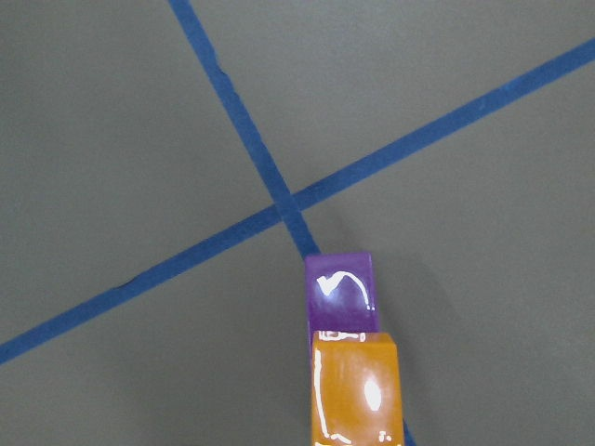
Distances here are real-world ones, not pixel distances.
> Please give distance of the spot at pixel <362, 83> from the spot at pixel <419, 143>. Reply in plain English.
The distance separating the spot at pixel <362, 83> and the spot at pixel <419, 143> is roughly 4.3 centimetres.
> Looking at this photo, is the spot at pixel <419, 143> or the spot at pixel <398, 391> farther from where the picture was taken? Reply in plain English.
Checking the spot at pixel <419, 143> against the spot at pixel <398, 391>, the farther from the camera turns out to be the spot at pixel <419, 143>.
> How far is the spot at pixel <365, 247> to the spot at pixel <563, 16>? Reply in plain English.
The segment joining the spot at pixel <365, 247> and the spot at pixel <563, 16> has a length of 15.0 centimetres.
> Guess how far the spot at pixel <576, 244> is from the lens. Reply in plain English.
The spot at pixel <576, 244> lies at roughly 20.6 centimetres from the camera.
> At what distance from the camera does the spot at pixel <563, 16> appear? Reply in plain English.
The distance between the lens and the spot at pixel <563, 16> is 21.0 centimetres.
> Is the spot at pixel <117, 112> less than 20 centimetres out from the lens? Write 1 for yes and 0 for no.
0
